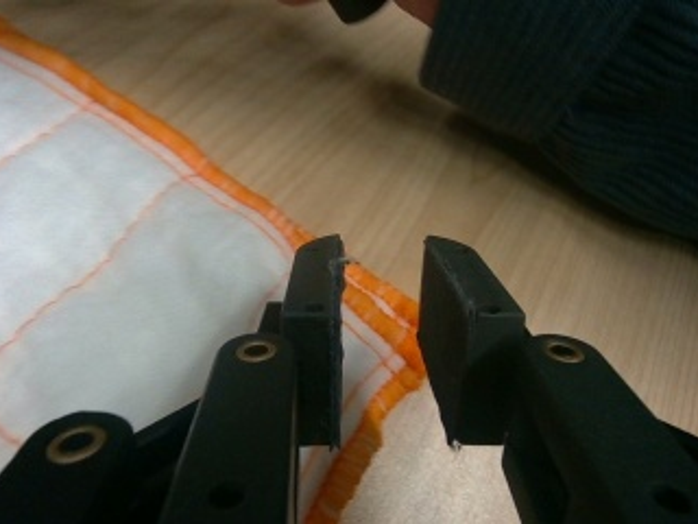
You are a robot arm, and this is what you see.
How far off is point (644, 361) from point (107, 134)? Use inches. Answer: 7.6 in
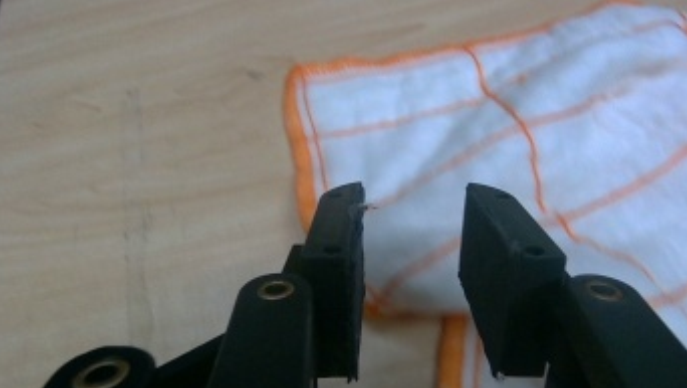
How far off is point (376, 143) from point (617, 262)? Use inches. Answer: 4.2 in
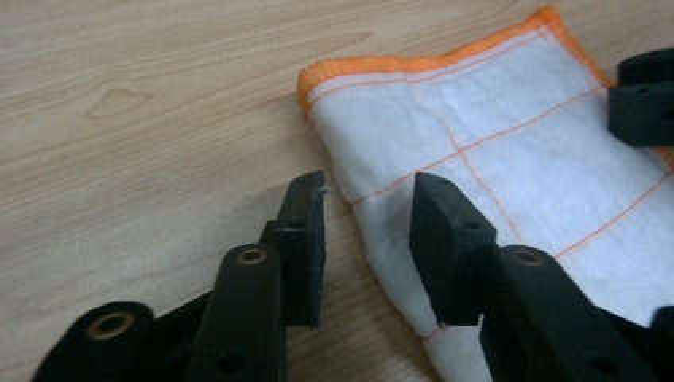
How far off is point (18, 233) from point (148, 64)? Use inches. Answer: 2.7 in
